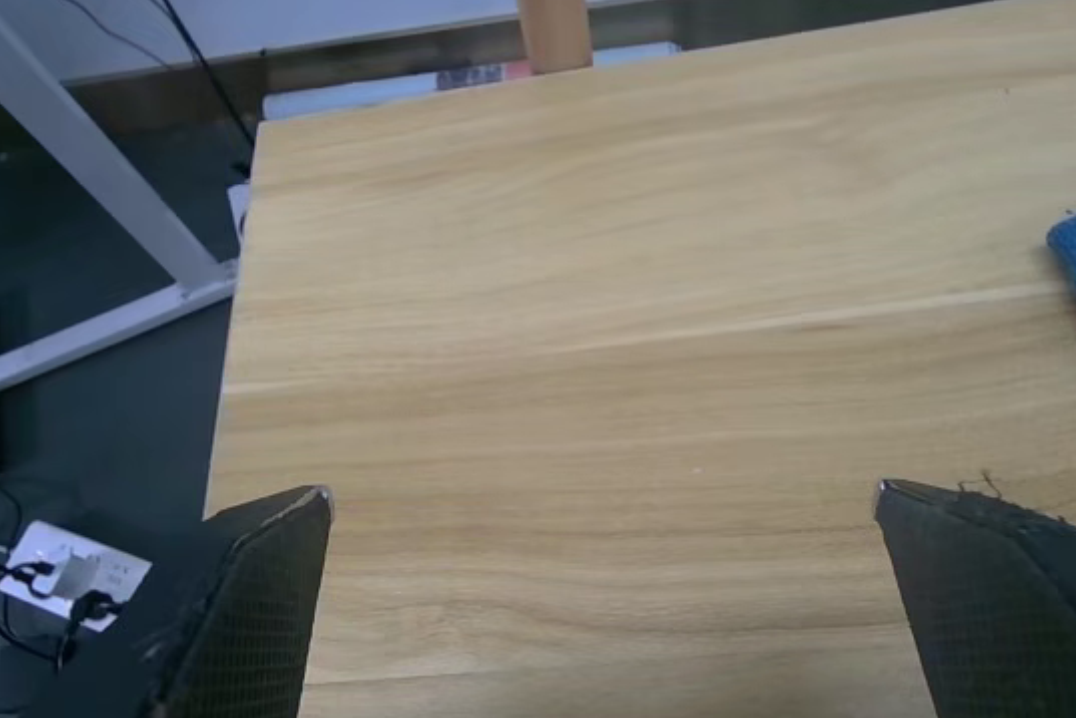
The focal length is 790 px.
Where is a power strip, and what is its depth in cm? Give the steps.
Pixel: (75, 568)
Edge pixels: (59, 615), (88, 538)
Size in the image = sqrt((88 - 59)^2 + (615 - 538)^2) = 82 px
Real size: about 9.1 cm
Distance from the camera = focal length * real size / size in the image = 790 * 9.1 / 82 = 87.7 cm
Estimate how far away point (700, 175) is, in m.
0.223
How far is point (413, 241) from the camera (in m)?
0.231
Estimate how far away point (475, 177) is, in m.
0.238
